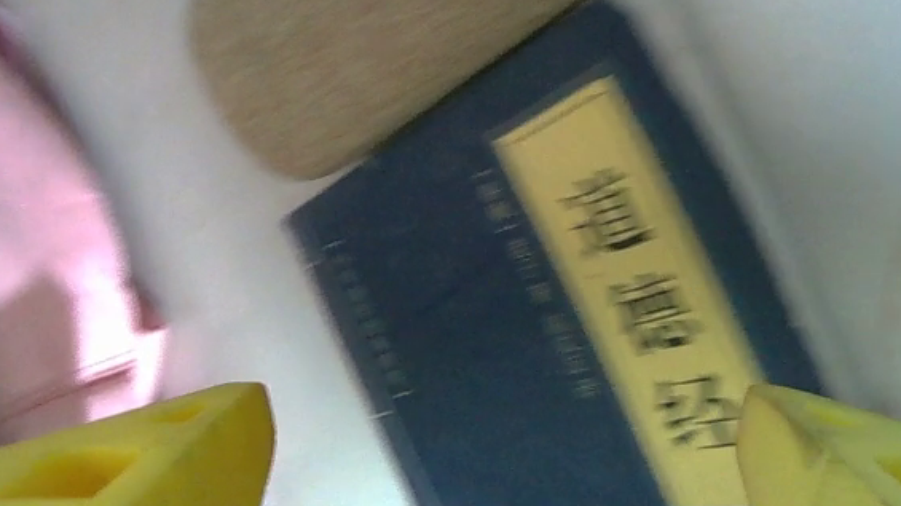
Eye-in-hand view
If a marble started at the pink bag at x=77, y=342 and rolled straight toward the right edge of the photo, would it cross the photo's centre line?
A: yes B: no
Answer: A
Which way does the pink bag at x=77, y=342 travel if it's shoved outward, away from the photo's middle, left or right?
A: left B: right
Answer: A
